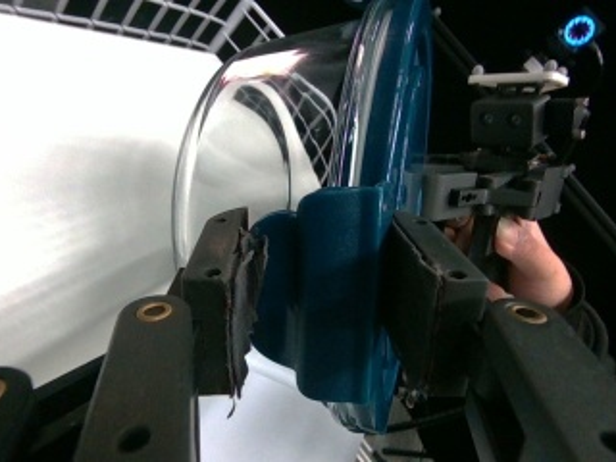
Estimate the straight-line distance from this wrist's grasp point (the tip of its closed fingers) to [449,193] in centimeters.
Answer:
12.8

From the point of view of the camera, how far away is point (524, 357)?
0.06 meters

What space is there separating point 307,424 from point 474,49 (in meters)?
0.96

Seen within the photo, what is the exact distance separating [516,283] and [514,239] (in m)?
0.06

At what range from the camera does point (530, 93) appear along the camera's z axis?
0.27 meters

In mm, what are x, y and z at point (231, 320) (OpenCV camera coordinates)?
(-15, 17, 80)

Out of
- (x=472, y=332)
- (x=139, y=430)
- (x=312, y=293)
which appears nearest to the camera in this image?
(x=139, y=430)

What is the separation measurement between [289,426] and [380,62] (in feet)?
1.34

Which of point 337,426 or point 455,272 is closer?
point 455,272

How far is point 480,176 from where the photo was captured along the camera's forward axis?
0.23m

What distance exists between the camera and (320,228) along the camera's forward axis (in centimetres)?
9.6

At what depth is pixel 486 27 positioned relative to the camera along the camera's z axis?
1018 mm

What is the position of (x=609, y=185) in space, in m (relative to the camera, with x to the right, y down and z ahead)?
(0.695, -0.105, 1.016)

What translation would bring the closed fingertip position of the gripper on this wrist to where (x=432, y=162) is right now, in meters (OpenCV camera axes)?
(0.082, -0.054, 0.176)

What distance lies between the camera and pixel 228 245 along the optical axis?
0.09m

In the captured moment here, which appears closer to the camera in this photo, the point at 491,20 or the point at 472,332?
the point at 472,332

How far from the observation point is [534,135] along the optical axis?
26.5 centimetres

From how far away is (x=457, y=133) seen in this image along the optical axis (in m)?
1.09

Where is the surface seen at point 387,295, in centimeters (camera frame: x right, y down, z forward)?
(1.8, 1.5, 9.9)

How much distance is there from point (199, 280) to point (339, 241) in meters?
0.04

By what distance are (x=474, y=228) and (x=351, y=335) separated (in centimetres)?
20.2

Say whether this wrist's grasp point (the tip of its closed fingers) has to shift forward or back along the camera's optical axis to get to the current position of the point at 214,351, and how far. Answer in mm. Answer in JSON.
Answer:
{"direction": "back", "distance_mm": 35}

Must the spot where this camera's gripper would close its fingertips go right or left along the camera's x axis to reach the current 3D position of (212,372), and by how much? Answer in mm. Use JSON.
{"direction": "left", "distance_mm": 20}

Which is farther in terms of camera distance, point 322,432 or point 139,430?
point 322,432

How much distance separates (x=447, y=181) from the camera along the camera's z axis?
0.21 meters

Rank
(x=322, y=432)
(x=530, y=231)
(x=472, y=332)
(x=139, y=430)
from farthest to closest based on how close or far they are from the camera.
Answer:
1. (x=322, y=432)
2. (x=530, y=231)
3. (x=472, y=332)
4. (x=139, y=430)

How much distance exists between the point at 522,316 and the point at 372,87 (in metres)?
0.06
